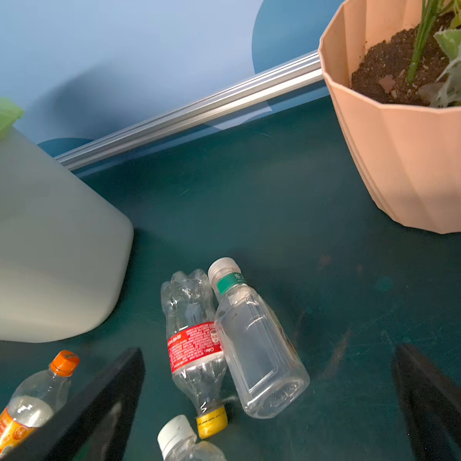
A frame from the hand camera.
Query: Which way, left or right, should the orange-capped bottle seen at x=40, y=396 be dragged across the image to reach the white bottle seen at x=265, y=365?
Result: Right.
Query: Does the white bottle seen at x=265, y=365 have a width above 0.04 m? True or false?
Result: True.
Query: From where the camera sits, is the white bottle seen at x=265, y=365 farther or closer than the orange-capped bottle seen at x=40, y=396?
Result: Closer.
